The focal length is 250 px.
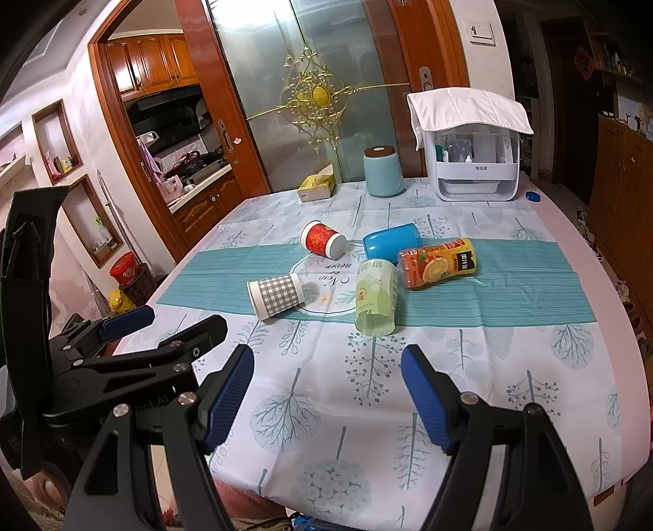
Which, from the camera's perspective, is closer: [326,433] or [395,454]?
[395,454]

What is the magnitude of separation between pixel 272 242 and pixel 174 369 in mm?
571

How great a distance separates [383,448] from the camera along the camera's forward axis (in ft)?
0.756

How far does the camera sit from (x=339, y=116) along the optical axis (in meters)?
0.703

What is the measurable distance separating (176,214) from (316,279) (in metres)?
1.385

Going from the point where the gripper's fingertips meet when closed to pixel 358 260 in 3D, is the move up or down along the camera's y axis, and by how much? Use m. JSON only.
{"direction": "up", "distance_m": 0.077}

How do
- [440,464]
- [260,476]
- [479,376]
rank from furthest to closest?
[479,376], [260,476], [440,464]

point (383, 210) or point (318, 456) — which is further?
point (383, 210)

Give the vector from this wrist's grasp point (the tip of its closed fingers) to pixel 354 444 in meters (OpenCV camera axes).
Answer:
(0.030, 0.152, 0.114)

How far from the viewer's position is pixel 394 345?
332mm

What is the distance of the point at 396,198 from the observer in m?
0.658

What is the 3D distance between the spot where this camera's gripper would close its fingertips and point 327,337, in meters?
0.247

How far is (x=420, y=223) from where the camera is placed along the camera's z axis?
539 mm

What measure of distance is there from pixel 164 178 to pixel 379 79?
5.584 ft

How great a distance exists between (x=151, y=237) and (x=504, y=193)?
6.073ft

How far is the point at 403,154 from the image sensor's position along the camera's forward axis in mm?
759

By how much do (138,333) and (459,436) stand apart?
0.682 m

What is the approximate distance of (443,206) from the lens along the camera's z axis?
57.5cm

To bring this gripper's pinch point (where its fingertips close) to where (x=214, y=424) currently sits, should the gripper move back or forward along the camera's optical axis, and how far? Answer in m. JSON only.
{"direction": "back", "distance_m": 0.060}

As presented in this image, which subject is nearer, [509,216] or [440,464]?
[440,464]

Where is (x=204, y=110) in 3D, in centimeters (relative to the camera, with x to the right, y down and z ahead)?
(-125.0, -174.0, 186.2)

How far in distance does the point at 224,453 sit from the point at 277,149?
940mm

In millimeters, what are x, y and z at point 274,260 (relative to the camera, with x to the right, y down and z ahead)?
(-122, -47, 563)

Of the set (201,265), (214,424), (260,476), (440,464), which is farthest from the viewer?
(201,265)

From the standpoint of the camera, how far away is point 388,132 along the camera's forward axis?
2.360 feet

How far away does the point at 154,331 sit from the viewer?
0.483 meters

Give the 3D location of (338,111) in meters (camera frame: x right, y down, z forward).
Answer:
(0.036, -0.566, 0.693)
